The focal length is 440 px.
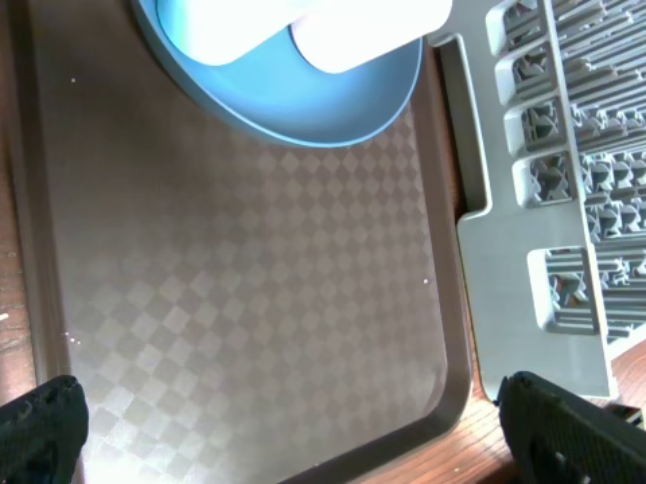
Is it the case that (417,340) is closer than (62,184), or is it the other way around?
(62,184)

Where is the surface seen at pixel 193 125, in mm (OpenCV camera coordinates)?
(-78, -70, 256)

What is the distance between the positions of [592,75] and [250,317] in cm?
43.8

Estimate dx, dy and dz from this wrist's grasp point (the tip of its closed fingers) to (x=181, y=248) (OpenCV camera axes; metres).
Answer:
(-0.073, -0.030, 0.150)

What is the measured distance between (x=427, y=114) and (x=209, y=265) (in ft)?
0.749

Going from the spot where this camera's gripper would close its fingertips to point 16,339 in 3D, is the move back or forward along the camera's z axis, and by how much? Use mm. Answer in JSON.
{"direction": "forward", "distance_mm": 100}

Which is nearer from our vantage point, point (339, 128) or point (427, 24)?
point (427, 24)

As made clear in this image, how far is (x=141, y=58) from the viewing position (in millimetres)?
242

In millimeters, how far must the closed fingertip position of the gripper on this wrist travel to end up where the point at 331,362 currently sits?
209

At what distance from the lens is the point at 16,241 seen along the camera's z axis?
7.80 inches

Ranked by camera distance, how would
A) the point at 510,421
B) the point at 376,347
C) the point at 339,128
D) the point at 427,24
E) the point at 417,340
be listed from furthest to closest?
the point at 417,340
the point at 376,347
the point at 339,128
the point at 427,24
the point at 510,421

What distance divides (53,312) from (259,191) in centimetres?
13.5

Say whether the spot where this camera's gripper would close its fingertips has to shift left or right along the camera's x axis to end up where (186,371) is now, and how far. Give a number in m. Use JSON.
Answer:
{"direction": "left", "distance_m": 0.068}

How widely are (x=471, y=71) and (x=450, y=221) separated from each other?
0.122 meters

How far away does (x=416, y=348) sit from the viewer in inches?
13.64

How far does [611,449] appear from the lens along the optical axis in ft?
0.218

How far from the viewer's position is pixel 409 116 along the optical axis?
1.205 ft

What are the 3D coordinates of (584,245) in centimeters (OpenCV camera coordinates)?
(18.1, 0.2, 31.7)

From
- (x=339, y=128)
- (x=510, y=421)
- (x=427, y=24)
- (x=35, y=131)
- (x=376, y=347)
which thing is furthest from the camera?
(x=376, y=347)

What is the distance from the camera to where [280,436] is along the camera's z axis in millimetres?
271

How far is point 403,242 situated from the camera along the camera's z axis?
349 mm

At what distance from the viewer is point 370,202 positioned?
33.3 centimetres

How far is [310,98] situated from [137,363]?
0.668 ft

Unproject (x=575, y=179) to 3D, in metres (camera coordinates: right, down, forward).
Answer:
(0.175, -0.044, 0.317)

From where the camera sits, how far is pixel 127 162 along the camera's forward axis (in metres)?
0.231

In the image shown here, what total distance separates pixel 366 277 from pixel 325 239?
0.148 feet

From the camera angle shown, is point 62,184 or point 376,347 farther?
point 376,347
